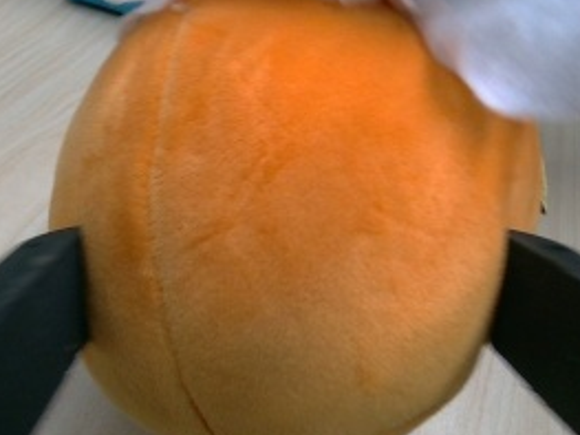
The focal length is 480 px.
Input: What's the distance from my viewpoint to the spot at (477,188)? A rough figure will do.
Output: 9 cm
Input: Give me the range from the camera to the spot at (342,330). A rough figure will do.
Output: 8 cm
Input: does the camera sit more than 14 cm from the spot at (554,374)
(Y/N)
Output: N
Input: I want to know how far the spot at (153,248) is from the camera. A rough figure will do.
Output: 7 cm
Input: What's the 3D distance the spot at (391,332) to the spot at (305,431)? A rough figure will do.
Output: 2 cm
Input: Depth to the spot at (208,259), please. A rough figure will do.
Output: 7 cm
